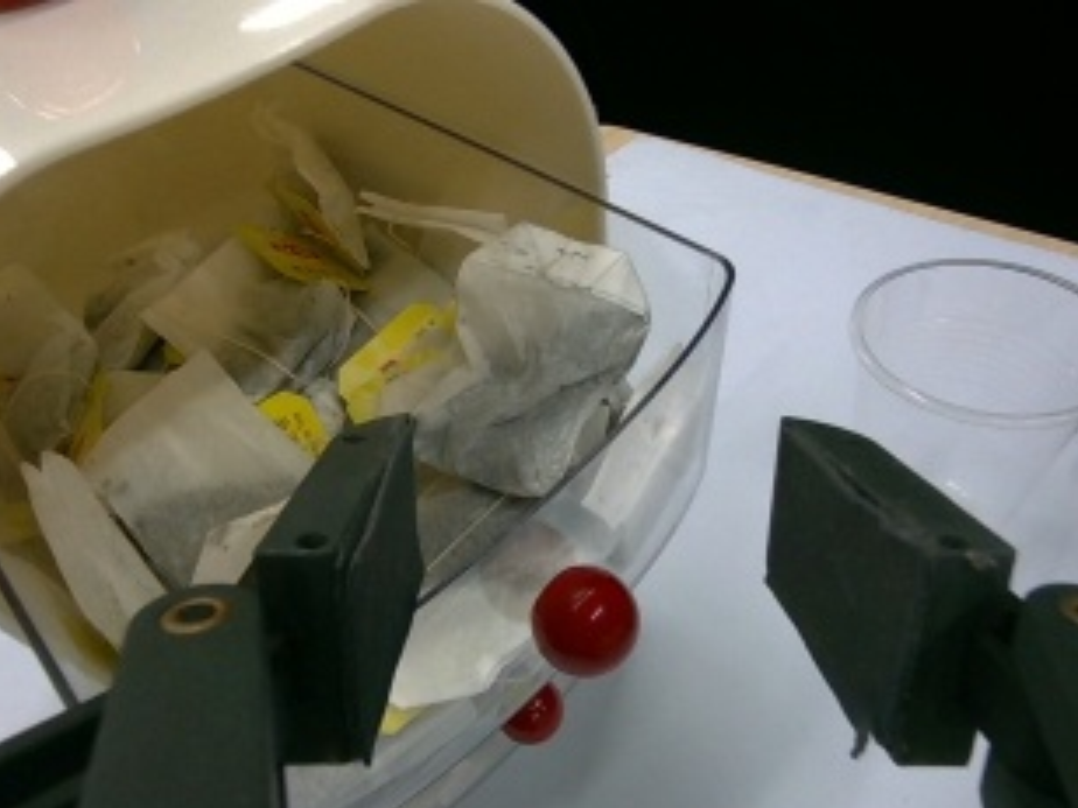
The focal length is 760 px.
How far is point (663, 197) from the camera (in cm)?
46.6
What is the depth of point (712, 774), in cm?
22.6
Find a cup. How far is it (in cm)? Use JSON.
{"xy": [995, 355], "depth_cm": 24.1}
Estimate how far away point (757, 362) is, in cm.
35.2
